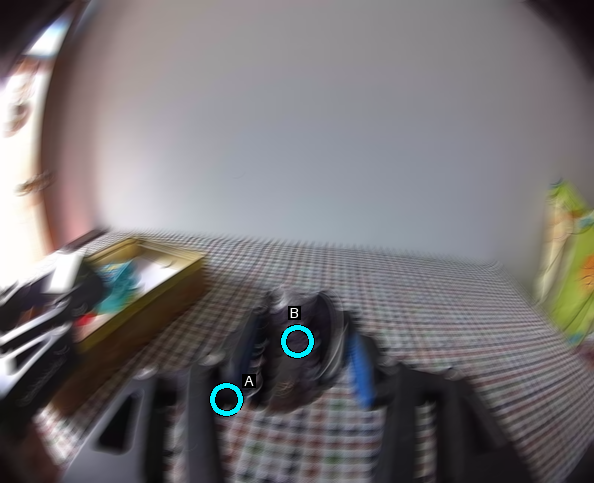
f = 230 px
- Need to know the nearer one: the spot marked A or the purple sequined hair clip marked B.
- The spot marked A
